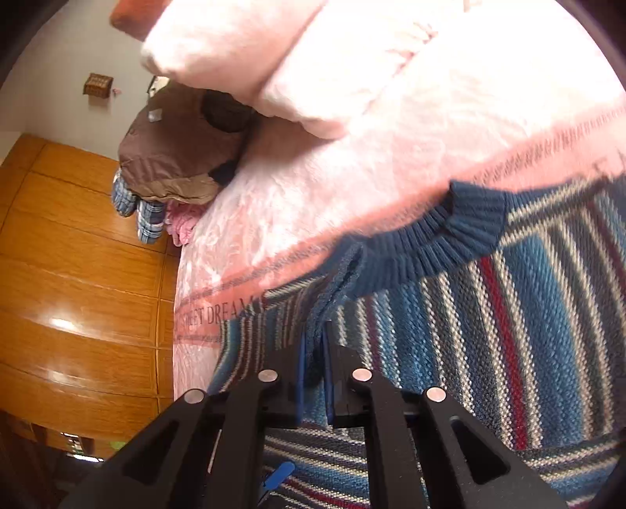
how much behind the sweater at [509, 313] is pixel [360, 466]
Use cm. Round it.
about 4 cm
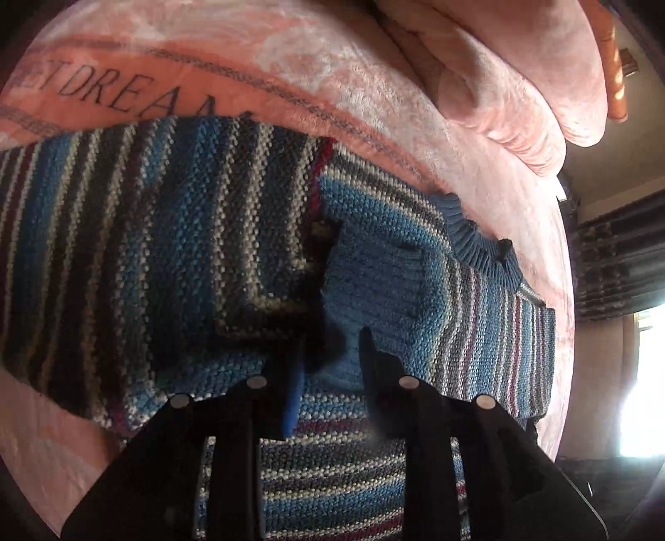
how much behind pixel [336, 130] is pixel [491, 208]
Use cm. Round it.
about 12 cm
